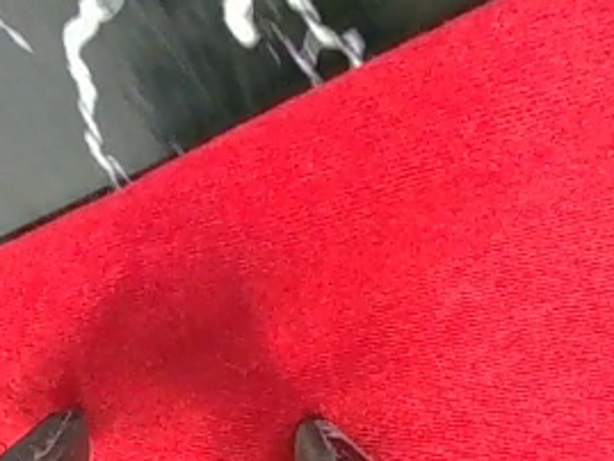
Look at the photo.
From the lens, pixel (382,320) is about 13.8 cm away.
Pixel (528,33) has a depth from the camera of 12.5 cm.
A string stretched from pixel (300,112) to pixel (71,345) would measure 5.3 cm.
